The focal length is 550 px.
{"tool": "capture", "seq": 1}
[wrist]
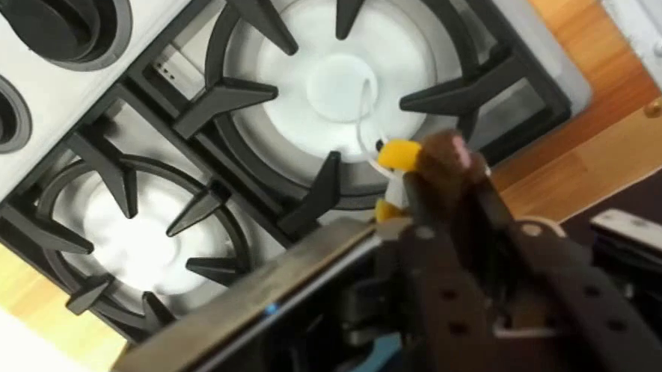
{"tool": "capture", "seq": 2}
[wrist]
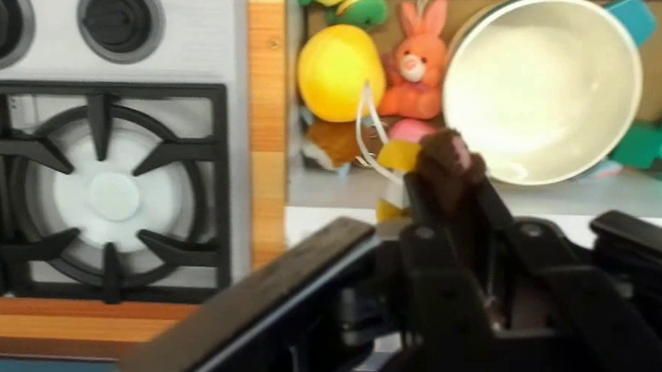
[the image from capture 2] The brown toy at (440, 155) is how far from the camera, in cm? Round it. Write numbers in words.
Sixteen centimetres.
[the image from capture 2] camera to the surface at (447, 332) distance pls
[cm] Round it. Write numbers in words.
Nine centimetres.
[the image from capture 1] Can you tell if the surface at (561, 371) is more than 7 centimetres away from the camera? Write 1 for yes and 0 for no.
1
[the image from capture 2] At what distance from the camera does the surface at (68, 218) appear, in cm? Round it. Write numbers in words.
Thirty-five centimetres.
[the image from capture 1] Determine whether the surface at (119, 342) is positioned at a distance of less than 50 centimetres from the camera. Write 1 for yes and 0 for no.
1
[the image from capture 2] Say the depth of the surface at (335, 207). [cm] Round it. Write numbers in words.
Thirty-four centimetres.
